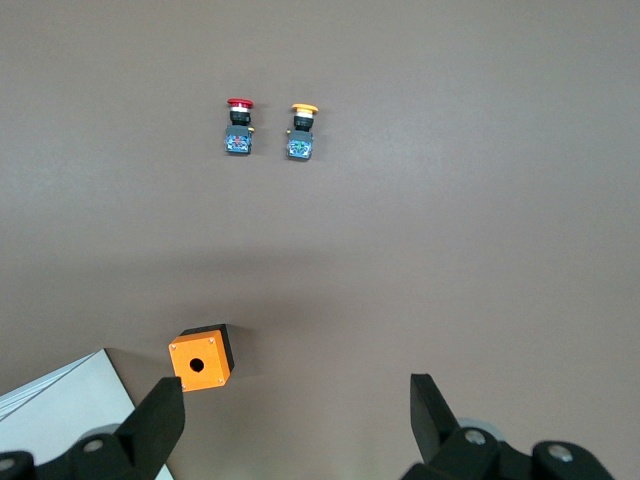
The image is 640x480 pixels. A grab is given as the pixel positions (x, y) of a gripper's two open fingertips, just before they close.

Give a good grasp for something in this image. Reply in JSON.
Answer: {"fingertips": [[223, 127], [261, 128]]}

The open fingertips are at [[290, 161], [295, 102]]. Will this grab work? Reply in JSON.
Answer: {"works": true}

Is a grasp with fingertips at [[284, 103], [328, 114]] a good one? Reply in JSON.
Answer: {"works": true}

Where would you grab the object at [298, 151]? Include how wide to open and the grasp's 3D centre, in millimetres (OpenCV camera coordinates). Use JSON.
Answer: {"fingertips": [[285, 130], [320, 135]], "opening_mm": 53, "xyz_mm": [-30, -164, 586]}

